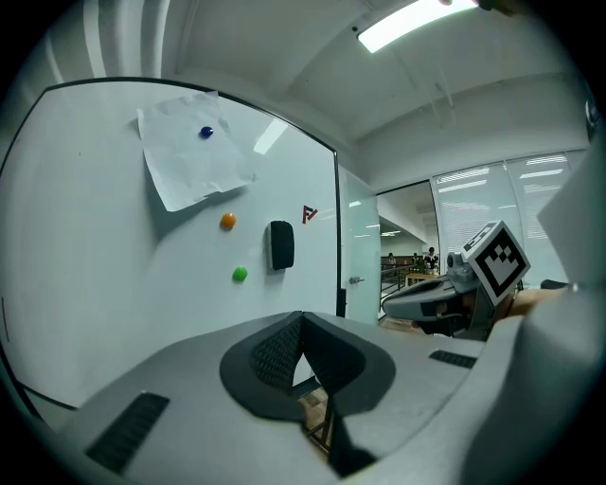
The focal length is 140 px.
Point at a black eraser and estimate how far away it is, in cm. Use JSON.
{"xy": [280, 236], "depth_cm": 33.5}
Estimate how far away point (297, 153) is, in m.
0.43
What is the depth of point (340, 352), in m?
0.07
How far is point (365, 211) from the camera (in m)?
2.07
